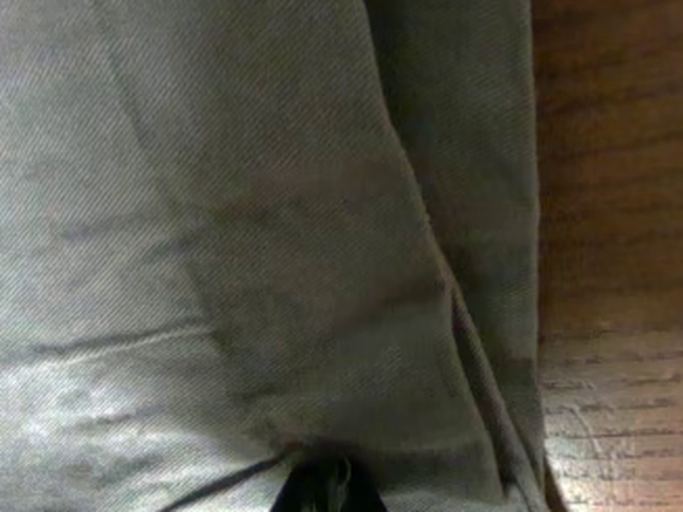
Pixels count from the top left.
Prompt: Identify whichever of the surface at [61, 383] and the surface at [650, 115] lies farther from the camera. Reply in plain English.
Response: The surface at [61, 383] is deeper.

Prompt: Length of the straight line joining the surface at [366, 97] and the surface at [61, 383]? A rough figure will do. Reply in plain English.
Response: Best guess: 66 mm.

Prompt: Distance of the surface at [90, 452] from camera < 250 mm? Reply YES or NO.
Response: YES

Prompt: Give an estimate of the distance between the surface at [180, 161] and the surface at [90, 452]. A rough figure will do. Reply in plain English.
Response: 52 mm

